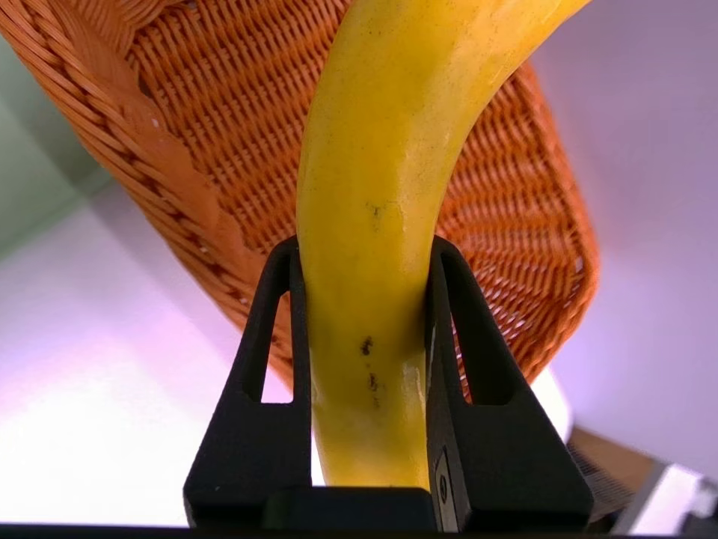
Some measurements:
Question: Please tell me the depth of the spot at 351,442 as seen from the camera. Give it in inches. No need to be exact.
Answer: 5 inches.

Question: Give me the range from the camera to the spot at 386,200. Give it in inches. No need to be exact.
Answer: 4 inches.

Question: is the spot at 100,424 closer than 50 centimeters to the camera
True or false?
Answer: True.

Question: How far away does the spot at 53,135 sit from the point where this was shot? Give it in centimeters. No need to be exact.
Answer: 21 centimeters.

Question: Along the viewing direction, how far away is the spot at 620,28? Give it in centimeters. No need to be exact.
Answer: 23 centimeters.

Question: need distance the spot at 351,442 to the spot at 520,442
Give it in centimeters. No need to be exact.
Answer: 5 centimeters.

